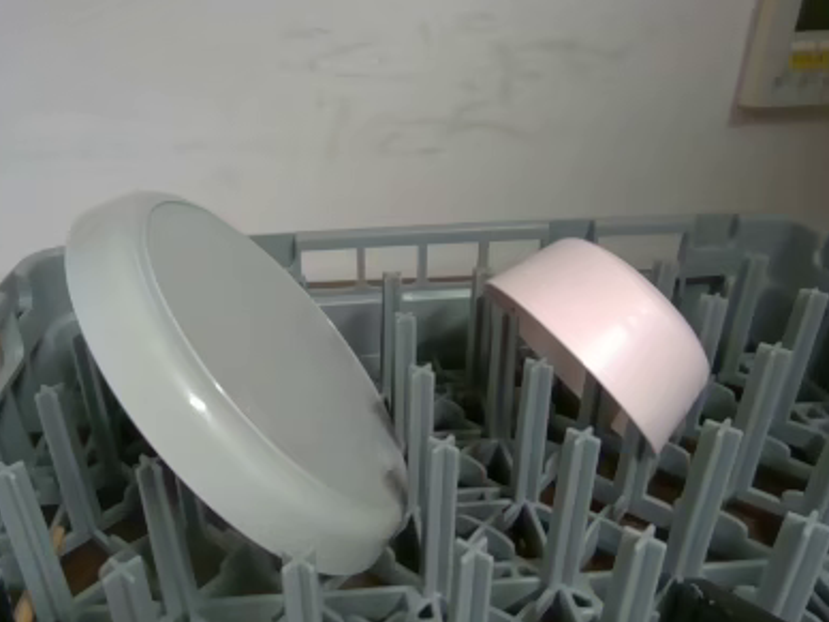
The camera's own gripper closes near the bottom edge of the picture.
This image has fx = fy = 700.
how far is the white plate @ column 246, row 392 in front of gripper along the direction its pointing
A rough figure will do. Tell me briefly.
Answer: Approximately 14 cm.
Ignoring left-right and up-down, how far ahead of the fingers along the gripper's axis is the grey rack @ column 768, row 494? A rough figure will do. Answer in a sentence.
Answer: The grey rack @ column 768, row 494 is 21 cm ahead.
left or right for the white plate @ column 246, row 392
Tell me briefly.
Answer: Should be left.
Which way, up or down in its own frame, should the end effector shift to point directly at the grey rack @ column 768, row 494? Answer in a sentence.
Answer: It's down in the gripper's frame.
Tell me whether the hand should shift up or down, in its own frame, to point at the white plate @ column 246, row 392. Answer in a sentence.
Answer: It's down.
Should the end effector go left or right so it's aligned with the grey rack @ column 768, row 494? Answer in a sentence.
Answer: The answer is right.
